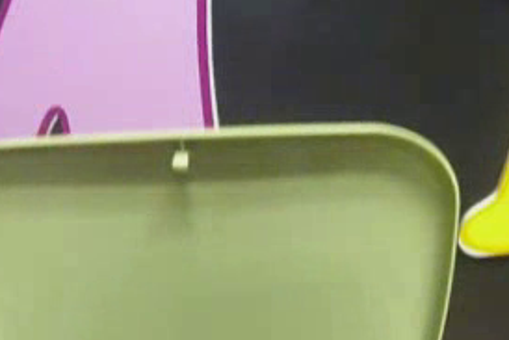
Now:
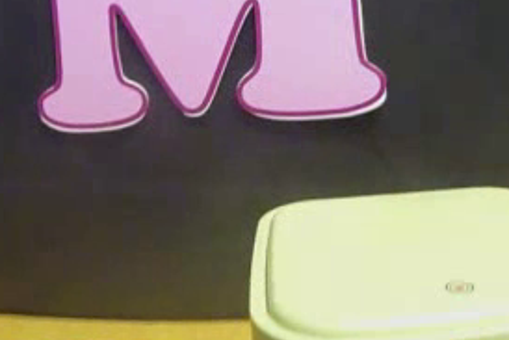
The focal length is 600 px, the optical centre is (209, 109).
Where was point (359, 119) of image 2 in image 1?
hidden
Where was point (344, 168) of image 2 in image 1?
hidden
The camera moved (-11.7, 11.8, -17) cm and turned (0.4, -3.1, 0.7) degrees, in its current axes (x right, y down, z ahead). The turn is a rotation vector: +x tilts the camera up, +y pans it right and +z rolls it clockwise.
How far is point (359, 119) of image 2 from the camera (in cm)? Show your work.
In image 1: hidden, so can't triangulate
Depth by eye: about 58.9 cm
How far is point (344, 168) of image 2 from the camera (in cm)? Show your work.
In image 1: hidden, so can't triangulate
Depth by eye: about 61.0 cm
